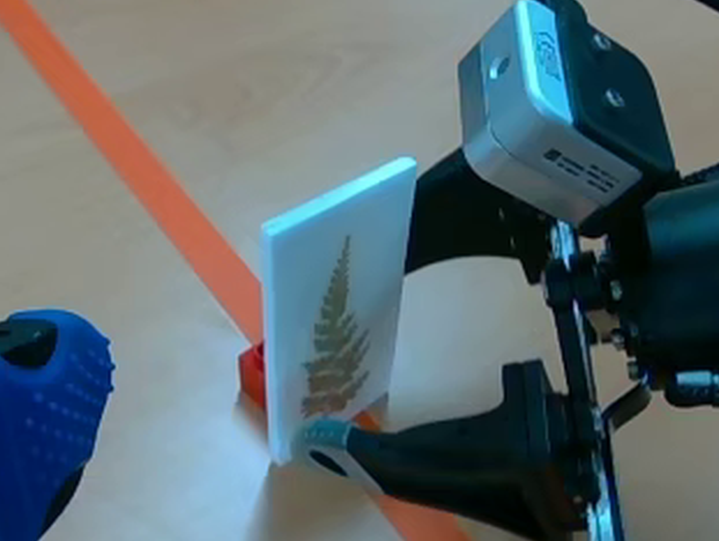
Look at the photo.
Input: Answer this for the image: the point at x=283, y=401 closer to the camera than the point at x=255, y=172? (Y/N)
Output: Y.
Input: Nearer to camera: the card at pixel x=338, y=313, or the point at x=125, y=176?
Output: The card at pixel x=338, y=313 is closest.
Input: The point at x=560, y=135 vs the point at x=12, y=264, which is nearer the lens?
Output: It looks like the point at x=560, y=135 is nearer.
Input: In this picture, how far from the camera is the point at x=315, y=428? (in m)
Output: The point at x=315, y=428 sits about 0.267 m away.
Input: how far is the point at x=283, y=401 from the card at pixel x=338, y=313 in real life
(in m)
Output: Straight line: 0.034 m.
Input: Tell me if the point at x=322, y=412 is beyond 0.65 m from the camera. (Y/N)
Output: N.
